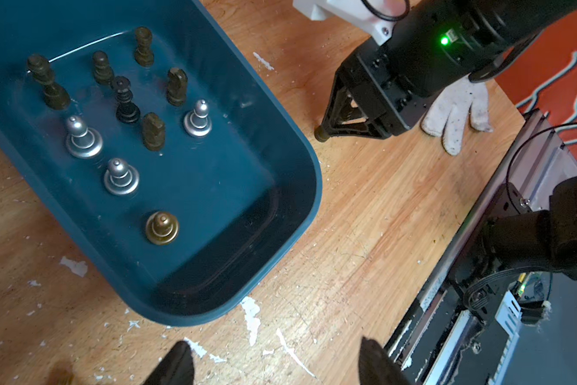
Q: Which way should the camera pan to push the silver pawn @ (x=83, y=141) further from the centre of the view, right or left?
A: Right.
Q: Judging by the camera image, is 'the gripper is not to the right of the silver pawn' false or true?
A: False.
